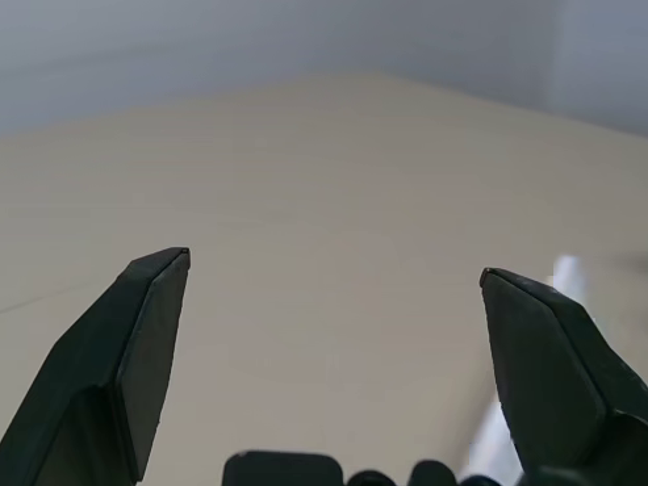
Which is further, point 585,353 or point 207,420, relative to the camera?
point 207,420

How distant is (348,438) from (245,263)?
0.718 ft

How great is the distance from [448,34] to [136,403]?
113.7cm

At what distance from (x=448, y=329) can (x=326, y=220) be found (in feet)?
0.665

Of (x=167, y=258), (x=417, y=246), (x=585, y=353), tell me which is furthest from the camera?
(x=417, y=246)

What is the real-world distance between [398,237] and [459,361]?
0.175 m

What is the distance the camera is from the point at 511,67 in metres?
1.124

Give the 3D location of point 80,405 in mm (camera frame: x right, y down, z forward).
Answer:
(-35, 24, 73)

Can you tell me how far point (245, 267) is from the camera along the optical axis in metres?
0.469

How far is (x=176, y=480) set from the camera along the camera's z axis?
0.277 meters

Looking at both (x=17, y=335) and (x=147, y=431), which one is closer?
(x=147, y=431)

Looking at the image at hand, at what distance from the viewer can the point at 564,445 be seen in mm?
84

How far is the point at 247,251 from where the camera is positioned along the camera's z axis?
19.37 inches

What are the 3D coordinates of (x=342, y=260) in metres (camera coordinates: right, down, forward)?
(0.016, 0.016, 0.466)

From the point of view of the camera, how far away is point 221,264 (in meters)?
0.476

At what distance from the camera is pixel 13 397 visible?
0.328 meters

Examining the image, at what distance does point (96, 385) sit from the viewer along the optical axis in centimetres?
7.4

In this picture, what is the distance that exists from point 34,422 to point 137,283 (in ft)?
0.109

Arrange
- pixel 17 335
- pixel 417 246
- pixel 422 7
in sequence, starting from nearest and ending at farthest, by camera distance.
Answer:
pixel 17 335, pixel 417 246, pixel 422 7

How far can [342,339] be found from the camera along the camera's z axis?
37.2 centimetres

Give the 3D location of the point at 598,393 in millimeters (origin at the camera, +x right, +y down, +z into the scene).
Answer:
(41, 23, 79)

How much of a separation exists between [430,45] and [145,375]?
44.06 inches
